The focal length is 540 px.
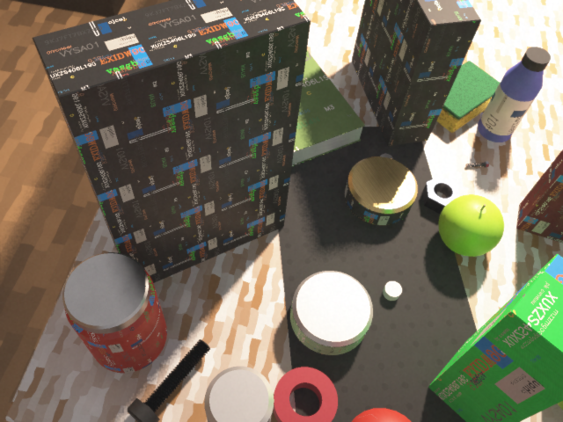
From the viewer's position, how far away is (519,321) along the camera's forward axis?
1.270ft

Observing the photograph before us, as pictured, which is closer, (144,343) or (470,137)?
(144,343)

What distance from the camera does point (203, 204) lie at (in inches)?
20.68

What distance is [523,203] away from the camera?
2.212 ft

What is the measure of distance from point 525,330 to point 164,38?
1.081 ft

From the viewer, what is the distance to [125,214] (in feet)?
1.560

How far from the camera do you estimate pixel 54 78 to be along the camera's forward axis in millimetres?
352

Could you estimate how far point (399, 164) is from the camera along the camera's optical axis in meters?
0.670

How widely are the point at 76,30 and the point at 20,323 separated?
130.3 centimetres

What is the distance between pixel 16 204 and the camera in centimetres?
167.1

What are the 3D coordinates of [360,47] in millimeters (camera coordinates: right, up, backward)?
(112, 233, -772)

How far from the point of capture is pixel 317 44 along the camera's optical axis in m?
0.834

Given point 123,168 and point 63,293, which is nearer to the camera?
point 123,168

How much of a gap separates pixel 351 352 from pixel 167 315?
7.90 inches

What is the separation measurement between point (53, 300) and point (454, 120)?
48.26 inches

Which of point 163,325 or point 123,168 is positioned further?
point 163,325

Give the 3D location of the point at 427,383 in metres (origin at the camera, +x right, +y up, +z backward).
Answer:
(0.152, -0.179, -0.560)
